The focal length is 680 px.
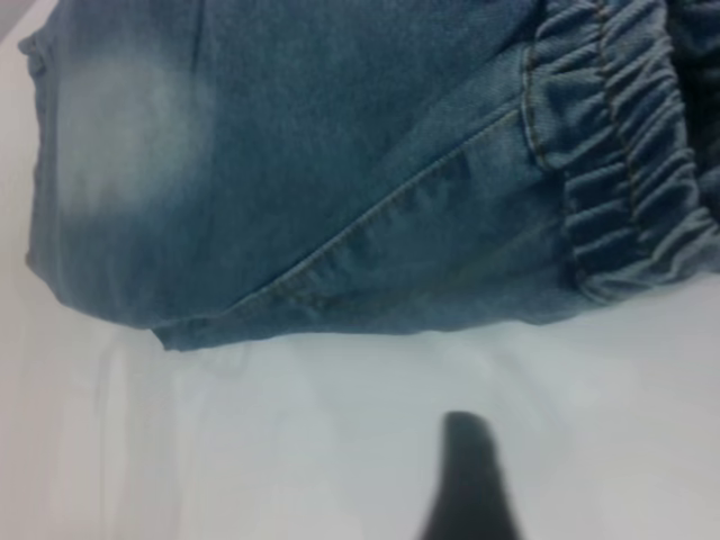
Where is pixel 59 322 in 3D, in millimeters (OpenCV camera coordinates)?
(-229, 36, 535)

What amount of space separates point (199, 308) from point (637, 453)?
21.3cm

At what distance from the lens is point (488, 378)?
0.854 feet

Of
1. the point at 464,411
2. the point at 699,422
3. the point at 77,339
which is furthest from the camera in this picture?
the point at 77,339

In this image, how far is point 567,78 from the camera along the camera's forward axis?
0.18 metres

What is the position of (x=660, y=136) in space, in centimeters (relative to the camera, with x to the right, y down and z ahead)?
(7.4, -3.4, 16.8)

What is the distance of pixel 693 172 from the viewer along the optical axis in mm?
166

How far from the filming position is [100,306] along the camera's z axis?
1.356ft

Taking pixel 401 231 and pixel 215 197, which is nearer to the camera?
pixel 401 231

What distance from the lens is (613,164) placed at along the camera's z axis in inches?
6.95

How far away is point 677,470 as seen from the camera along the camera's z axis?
21.3 cm

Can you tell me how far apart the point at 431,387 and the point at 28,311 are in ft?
1.40

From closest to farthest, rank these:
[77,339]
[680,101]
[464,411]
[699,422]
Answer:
[680,101], [699,422], [464,411], [77,339]

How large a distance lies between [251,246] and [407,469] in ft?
0.40

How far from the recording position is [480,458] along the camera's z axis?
0.26 meters

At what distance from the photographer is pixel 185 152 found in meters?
0.35

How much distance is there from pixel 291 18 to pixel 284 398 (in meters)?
0.18

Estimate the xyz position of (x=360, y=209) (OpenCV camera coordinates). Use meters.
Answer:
(0.002, -0.025, 0.263)

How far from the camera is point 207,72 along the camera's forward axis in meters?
0.34

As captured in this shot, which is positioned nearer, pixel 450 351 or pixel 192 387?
pixel 450 351

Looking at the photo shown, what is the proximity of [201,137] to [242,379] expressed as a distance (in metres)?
0.13

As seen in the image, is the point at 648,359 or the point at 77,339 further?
the point at 77,339

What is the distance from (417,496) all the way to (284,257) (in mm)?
116
